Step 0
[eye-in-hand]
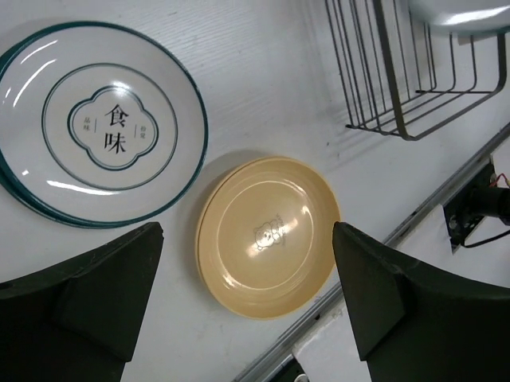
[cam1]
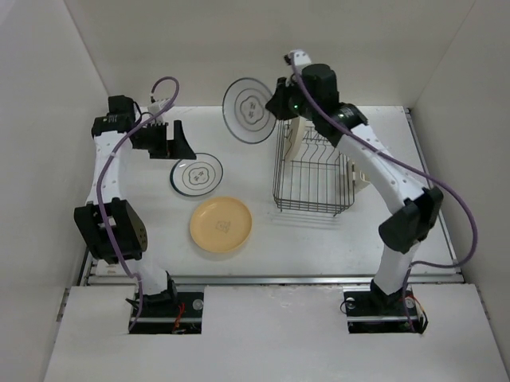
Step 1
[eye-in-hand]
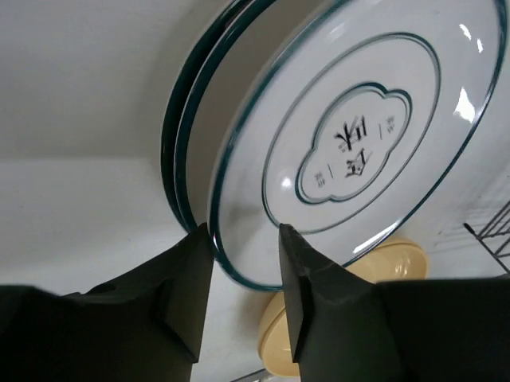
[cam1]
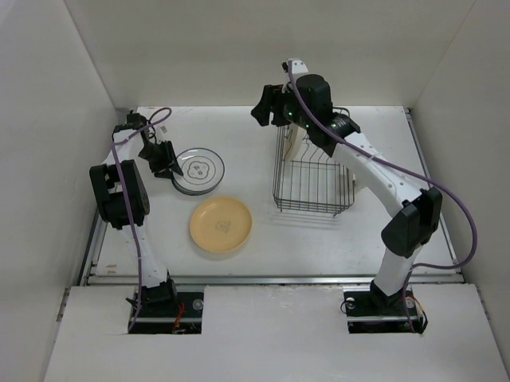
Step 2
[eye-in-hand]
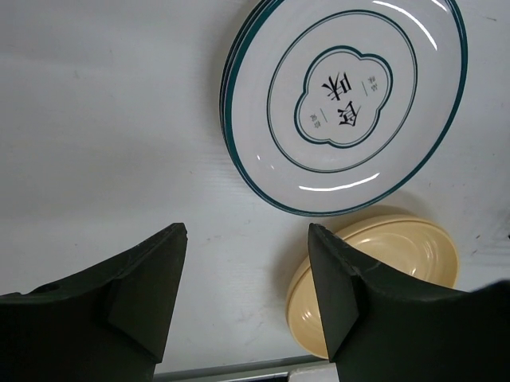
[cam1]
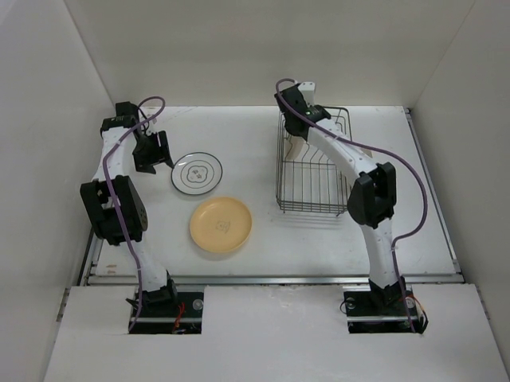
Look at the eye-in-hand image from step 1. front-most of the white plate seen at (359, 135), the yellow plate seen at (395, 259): the white plate
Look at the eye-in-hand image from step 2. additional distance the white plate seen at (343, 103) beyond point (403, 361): 17.0 cm
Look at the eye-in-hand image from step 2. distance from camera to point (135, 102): 20.7 cm
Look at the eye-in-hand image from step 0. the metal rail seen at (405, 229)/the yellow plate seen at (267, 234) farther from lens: the metal rail
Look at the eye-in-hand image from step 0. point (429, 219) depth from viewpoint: 59.3 cm
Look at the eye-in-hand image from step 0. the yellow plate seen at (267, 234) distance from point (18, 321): 34.5 cm
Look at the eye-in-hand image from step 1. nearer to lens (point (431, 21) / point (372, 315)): point (372, 315)
